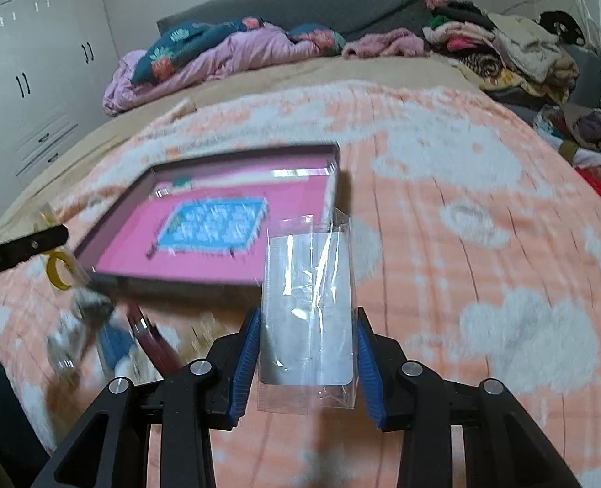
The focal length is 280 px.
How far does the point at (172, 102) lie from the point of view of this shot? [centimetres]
109.5 cm
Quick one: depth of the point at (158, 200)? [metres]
0.378 m
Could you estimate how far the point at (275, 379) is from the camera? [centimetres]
10.4 cm
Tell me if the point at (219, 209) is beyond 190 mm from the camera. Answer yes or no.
Yes
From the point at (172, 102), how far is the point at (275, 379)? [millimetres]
1359 mm
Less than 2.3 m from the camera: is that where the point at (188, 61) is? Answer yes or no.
Yes
